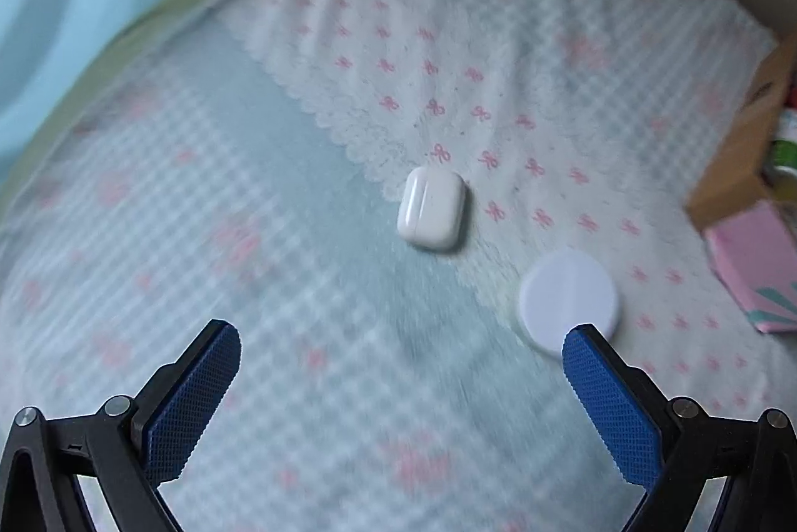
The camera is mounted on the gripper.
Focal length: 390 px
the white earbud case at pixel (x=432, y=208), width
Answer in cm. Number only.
4.7
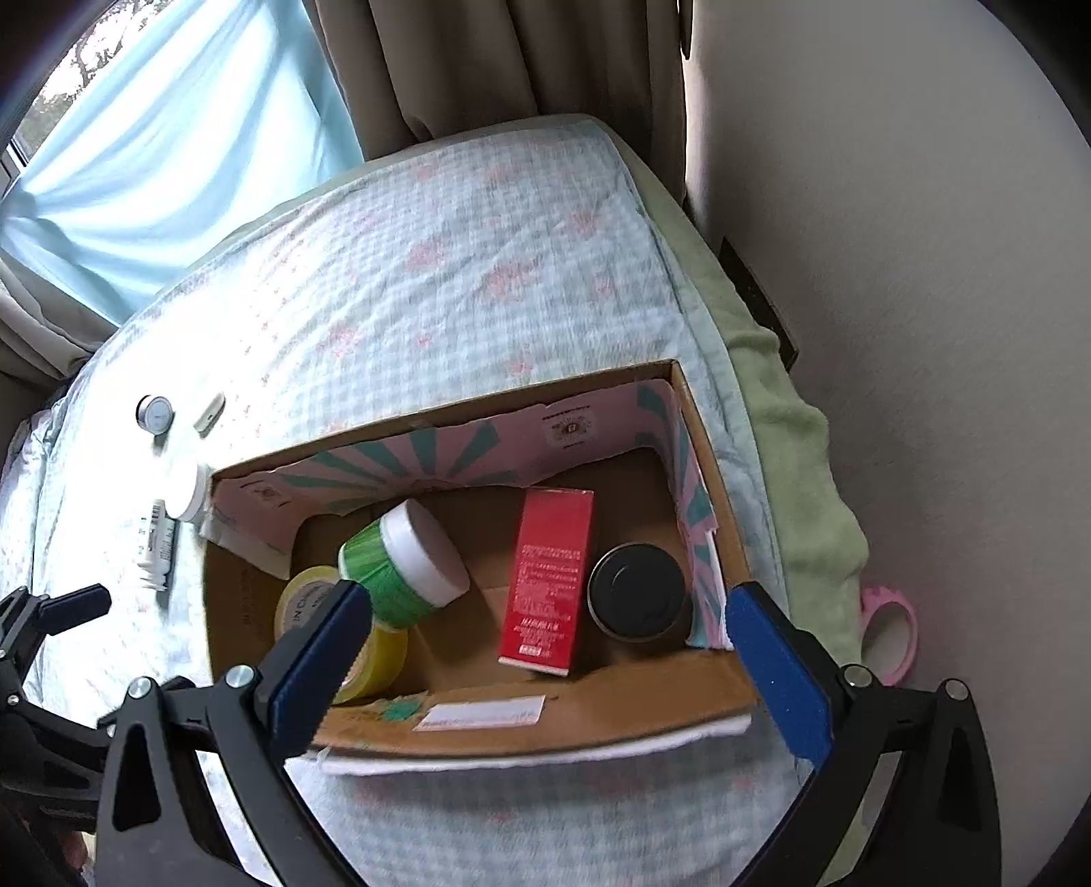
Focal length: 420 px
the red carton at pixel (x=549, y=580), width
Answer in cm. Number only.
4.1
